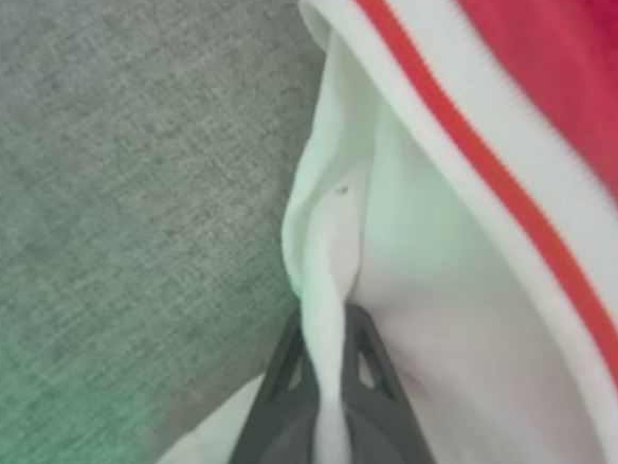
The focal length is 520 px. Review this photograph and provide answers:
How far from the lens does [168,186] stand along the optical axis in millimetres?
103

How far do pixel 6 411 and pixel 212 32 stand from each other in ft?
0.26

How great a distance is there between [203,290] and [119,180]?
2.6 centimetres

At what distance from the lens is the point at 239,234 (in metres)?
0.11

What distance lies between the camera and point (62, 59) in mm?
99

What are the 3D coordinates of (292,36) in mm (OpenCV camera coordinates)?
(-3, -41, 111)

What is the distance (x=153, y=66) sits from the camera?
103 mm

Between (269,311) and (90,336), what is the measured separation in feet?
0.11

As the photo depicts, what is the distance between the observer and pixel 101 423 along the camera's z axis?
0.10 metres

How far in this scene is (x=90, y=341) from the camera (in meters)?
0.10

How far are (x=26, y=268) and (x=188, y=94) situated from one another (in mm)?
44

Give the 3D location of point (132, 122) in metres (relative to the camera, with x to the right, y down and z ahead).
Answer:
(-0.034, -0.021, 0.102)

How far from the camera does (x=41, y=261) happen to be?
9.6 cm

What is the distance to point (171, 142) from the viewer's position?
104 mm

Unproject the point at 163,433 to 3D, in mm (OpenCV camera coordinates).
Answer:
(-28, 39, 102)

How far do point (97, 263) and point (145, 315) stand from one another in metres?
0.01

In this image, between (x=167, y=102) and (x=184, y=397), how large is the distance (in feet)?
0.19

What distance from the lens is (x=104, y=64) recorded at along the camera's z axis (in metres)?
0.10
